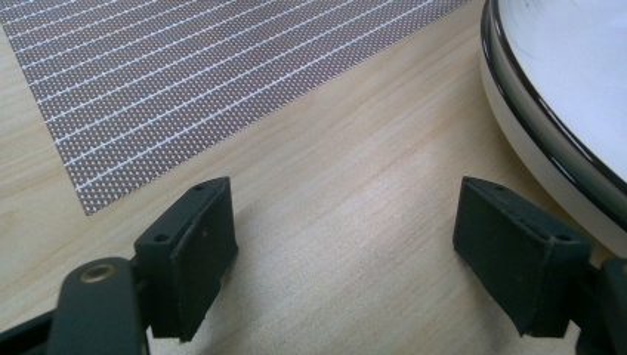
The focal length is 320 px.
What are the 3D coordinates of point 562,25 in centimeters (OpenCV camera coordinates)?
(10.5, -6.4, 13.5)

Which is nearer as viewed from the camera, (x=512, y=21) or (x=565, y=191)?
(x=565, y=191)

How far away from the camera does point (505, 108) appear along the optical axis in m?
0.095

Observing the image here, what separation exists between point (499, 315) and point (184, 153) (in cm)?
11.9

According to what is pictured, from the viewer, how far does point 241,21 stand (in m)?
0.160

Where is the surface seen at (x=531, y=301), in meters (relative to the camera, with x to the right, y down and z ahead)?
(0.044, 0.025, 0.065)

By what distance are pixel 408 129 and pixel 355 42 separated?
0.181 feet

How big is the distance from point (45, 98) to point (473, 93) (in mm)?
183

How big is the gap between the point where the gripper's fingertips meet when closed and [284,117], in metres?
0.042

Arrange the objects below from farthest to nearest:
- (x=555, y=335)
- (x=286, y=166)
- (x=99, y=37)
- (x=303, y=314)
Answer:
(x=99, y=37) → (x=286, y=166) → (x=303, y=314) → (x=555, y=335)

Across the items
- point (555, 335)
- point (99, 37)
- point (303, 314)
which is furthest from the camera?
point (99, 37)

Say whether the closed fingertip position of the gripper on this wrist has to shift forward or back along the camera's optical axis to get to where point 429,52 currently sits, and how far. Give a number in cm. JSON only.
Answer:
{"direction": "forward", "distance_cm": 3.6}

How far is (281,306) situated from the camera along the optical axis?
9.5cm

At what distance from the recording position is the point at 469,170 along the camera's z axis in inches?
4.66

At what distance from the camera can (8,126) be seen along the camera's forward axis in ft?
0.419

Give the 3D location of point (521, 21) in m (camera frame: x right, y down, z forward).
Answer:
(0.081, -0.061, 0.125)

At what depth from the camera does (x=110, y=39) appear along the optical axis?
0.154 m

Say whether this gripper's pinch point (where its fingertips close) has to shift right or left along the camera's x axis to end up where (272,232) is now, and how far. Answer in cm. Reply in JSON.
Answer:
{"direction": "left", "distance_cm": 2.3}

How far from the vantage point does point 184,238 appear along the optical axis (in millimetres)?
65

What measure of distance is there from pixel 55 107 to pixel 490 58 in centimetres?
16.7

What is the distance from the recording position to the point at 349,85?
0.139m

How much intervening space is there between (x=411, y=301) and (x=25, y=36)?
208 mm

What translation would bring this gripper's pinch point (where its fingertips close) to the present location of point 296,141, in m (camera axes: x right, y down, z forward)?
(-0.016, -0.021, 0.011)

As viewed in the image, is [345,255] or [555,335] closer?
[555,335]

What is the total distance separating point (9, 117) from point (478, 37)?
0.691 ft

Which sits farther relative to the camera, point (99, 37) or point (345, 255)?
point (99, 37)

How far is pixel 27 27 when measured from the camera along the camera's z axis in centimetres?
15.8
